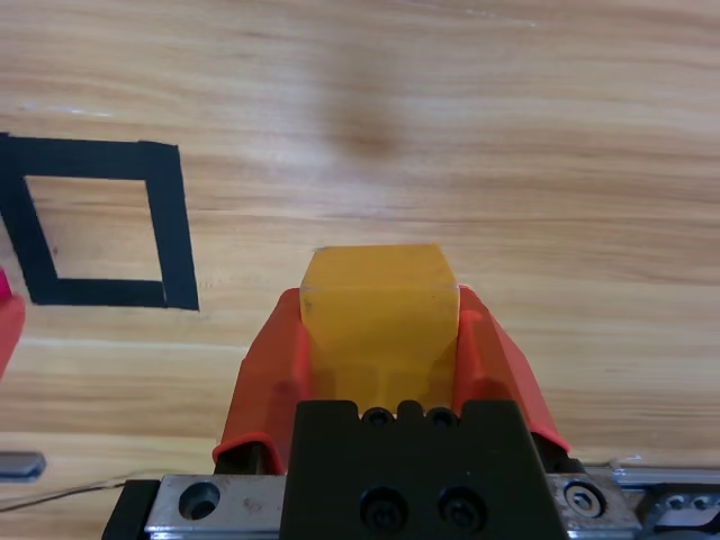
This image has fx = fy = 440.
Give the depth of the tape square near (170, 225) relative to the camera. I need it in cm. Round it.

24 cm

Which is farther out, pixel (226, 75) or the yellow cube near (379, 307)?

pixel (226, 75)

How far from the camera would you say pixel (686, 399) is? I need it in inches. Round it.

13 in

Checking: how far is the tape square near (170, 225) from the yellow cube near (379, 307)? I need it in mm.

171 mm

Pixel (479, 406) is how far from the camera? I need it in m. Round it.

0.08 m

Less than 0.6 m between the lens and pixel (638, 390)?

yes

